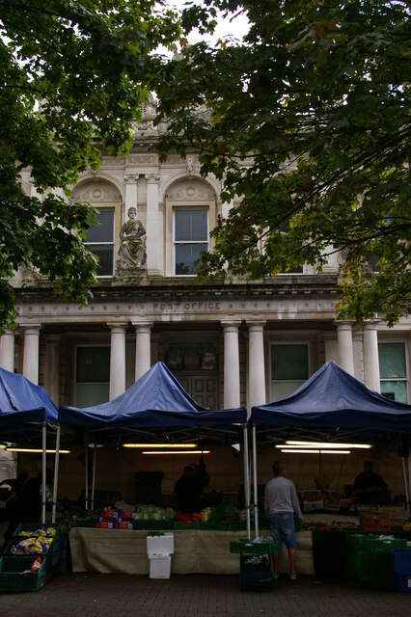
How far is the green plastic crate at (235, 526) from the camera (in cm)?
1262.5
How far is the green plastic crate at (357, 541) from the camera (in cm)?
1168.8
